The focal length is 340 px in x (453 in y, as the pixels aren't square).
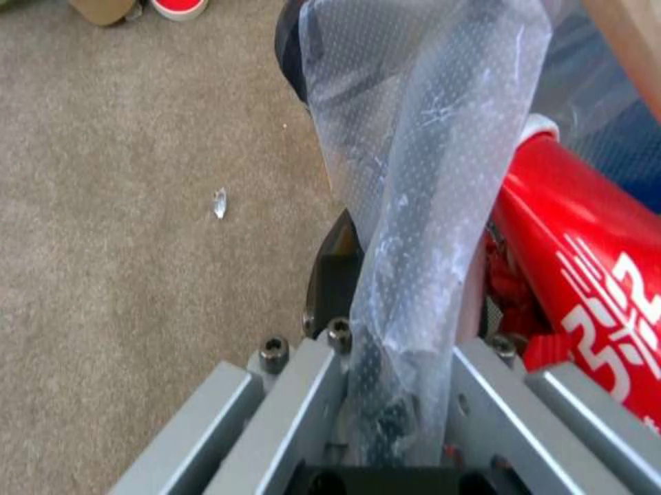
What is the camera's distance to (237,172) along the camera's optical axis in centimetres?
51.9

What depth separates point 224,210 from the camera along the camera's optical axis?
49.3 cm

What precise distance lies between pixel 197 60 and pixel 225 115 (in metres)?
0.115

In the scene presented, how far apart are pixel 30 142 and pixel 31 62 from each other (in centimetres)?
13.5

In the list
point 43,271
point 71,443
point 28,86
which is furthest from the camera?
point 28,86

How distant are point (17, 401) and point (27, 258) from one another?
14.3 cm

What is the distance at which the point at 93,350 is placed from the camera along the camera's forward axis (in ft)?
1.340

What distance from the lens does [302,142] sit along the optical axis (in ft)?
1.807

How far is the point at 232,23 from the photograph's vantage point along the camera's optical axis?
2.094 ft

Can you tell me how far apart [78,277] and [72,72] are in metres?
0.299

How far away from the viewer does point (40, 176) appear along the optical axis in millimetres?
488

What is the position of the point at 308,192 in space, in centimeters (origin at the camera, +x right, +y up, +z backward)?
(-3.2, 6.6, -51.6)

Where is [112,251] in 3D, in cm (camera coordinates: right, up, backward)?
(-29.7, -0.2, -45.5)

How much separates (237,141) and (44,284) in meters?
0.297

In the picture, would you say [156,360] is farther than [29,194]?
No

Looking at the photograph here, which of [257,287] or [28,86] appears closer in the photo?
[257,287]

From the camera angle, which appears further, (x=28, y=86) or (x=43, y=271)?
(x=28, y=86)

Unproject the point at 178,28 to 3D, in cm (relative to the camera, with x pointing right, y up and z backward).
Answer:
(-28.3, 31.1, -62.2)

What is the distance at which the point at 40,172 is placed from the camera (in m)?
0.490

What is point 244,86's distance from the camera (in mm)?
585

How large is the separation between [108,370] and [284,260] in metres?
0.238

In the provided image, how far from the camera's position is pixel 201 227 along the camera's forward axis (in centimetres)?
48.1

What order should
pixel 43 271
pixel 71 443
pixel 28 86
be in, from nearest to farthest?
pixel 71 443 → pixel 43 271 → pixel 28 86
